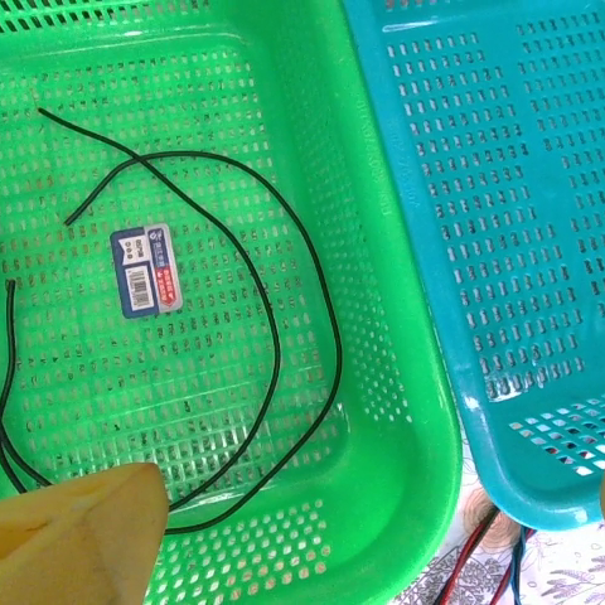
Prompt: Does the teal basket at (x=580, y=145) lie to the left of the gripper? Reply YES or NO.
Response: NO

Prompt: When the teal basket at (x=580, y=145) is moved to the green plastic basket at (x=252, y=82), does it go right or left in the photo?
Response: Left

